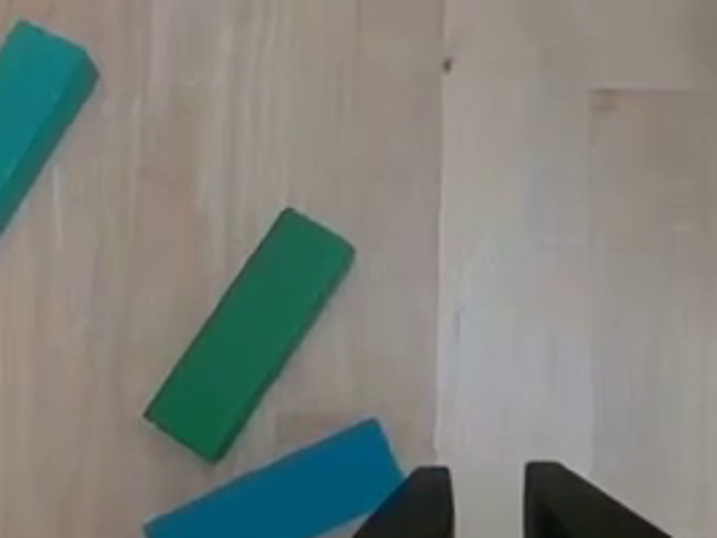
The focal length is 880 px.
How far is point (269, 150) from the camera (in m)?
0.274
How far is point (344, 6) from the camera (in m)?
0.281
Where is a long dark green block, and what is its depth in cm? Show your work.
Position in the image: (236, 355)
Endpoints: (178, 442), (321, 228)
Span in pixels = √((321 - 178)² + (442 - 228)²) = 257 px
Physical span ≈ 7.3 cm
Distance from the camera = focal length × physical span / span in pixels = 880 × 7.3 / 257 = 25.0 cm
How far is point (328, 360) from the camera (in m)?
0.265
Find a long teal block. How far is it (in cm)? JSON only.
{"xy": [39, 82], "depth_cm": 26.2}
